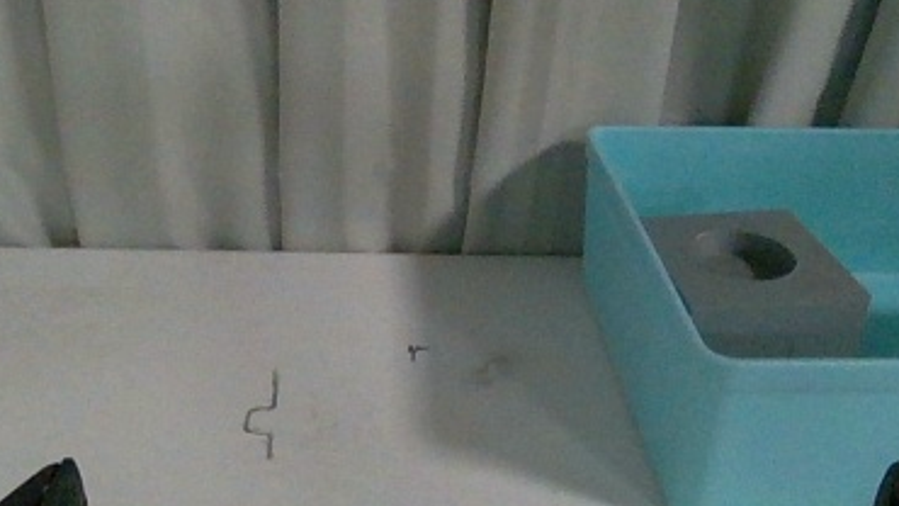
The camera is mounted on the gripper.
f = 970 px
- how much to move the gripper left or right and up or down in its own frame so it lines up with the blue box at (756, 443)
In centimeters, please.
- Move the gripper 15 centimeters right and 20 centimeters down.
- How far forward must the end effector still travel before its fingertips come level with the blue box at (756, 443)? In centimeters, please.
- The blue box at (756, 443) is 24 centimeters ahead.
